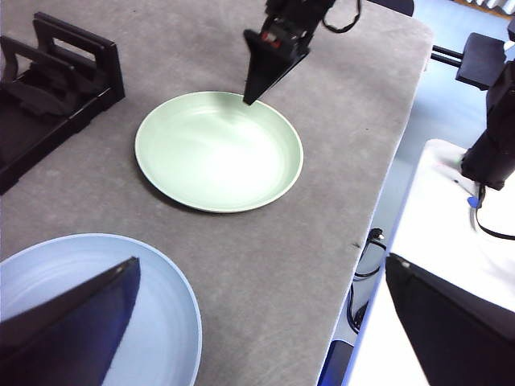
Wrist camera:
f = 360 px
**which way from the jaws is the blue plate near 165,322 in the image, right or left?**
left

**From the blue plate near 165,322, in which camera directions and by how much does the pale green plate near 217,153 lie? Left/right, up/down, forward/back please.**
right: 2.8 cm, then up: 16.4 cm, then forward: 13.9 cm

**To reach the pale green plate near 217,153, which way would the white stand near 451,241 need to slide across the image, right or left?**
left

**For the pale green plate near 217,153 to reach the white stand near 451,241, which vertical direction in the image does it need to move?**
down

